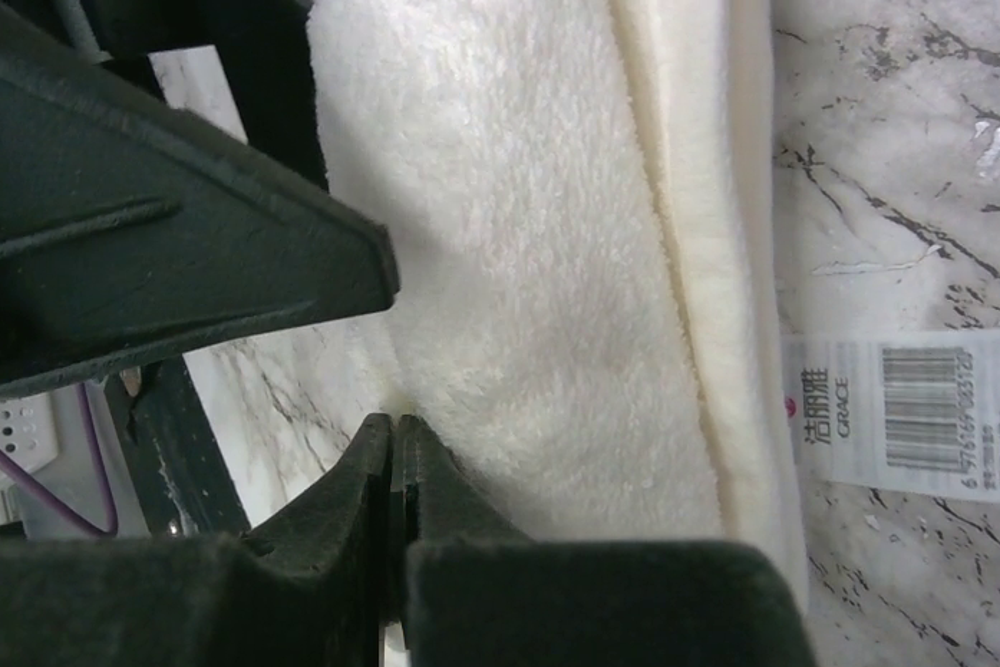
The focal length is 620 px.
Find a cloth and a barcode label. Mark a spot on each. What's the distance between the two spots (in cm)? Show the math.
Cloth: pixel (544, 128), depth ≈ 10.7 cm
Barcode label: pixel (908, 402), depth ≈ 11.3 cm
Difference across the image ≈ 8.3 cm
Depth difference = 11.3 - 10.7 = 0.6 cm
Straight-line distance = sqrt(difference across the image^2 + depth difference^2) = sqrt(8.3^2 + 0.6^2) = 8.3 cm
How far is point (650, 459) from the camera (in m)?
0.115
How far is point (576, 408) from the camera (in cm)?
11.3
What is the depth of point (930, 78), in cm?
10.7
